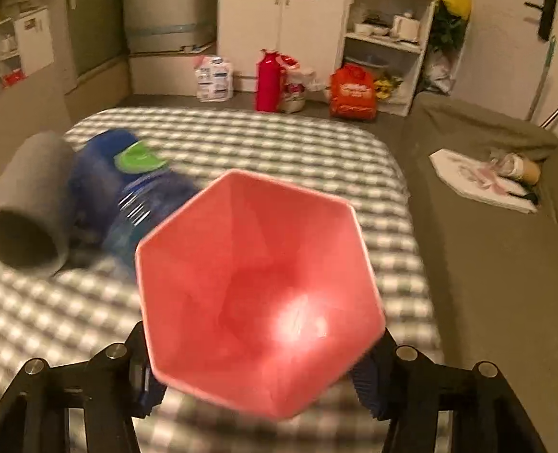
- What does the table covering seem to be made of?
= It seems to be made of woven fabric, though it could be a printed plastic cloth.
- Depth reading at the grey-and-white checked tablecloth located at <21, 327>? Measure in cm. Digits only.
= 13.2
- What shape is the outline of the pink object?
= Roughly a hexagon with rounded corners.
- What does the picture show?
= A pinkish-red angular object is held between black gripper fingers above a checked tablecloth, with a blue can and a grey cup-like object lying to the left and a cluttered room behind.
